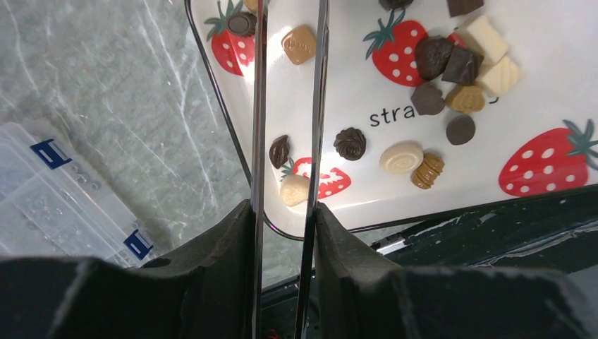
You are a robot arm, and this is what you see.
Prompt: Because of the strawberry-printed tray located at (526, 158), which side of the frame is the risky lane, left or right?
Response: Right

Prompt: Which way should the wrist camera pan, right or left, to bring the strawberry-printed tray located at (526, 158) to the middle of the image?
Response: Right

